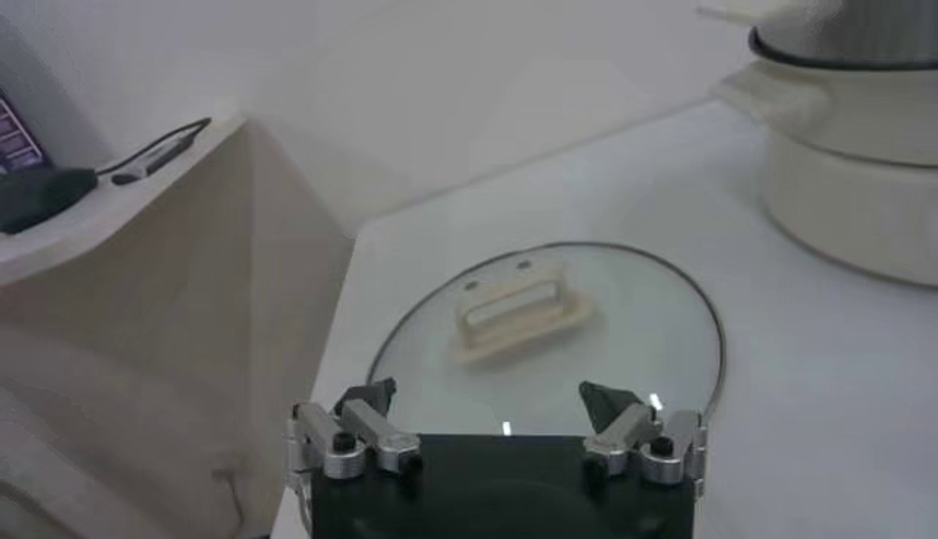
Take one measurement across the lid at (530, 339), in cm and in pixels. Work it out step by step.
Actual size ≈ 28.0 cm
Endpoints: (389, 339), (723, 339)
Apparent size = 723 - 389 = 334 px
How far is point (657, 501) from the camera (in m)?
0.14
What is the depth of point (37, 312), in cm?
76.4
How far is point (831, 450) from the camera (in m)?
0.26
